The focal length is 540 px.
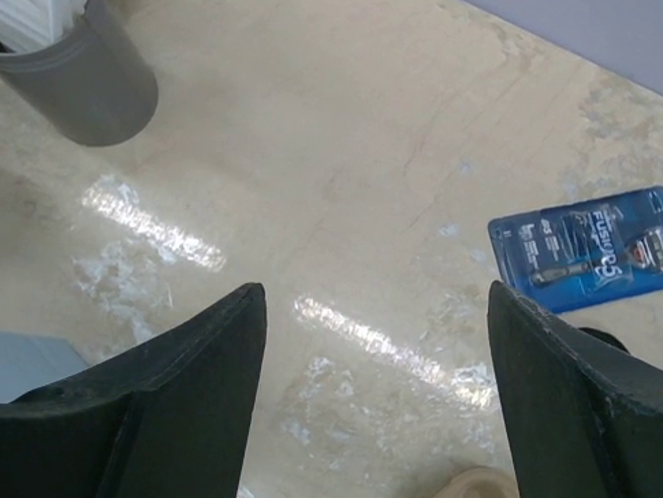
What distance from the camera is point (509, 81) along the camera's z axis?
553 millimetres

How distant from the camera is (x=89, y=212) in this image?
1.718ft

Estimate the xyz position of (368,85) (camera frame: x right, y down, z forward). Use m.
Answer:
(0.039, -0.170, 0.552)

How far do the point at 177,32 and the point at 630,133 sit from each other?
49.0 cm

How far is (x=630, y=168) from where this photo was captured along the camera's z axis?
20.90 inches

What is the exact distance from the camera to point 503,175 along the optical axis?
1.739 ft

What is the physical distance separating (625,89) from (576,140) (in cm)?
8.8

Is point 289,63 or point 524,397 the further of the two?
point 289,63

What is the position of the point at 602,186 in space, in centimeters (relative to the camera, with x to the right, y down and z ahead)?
(27.8, -6.4, 52.7)

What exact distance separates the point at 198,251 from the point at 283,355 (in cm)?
12.5

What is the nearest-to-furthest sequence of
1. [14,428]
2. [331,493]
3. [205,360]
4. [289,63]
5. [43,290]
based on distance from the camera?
1. [14,428]
2. [205,360]
3. [331,493]
4. [43,290]
5. [289,63]

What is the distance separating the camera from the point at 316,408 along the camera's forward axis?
1.591 feet

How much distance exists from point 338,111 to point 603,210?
287 mm

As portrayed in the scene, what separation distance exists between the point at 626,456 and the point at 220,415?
7.5 cm

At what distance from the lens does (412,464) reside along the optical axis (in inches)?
18.66

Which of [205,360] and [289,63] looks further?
[289,63]

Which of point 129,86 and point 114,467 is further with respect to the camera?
point 129,86

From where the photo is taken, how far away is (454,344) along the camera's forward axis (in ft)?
1.63

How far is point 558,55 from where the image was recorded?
22.03 inches

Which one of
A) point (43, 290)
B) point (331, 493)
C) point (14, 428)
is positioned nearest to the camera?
point (14, 428)

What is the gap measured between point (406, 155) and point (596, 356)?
46.2cm

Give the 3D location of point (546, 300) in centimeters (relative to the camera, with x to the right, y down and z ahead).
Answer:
(20.5, 4.9, 49.9)

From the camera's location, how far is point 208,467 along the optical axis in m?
0.10
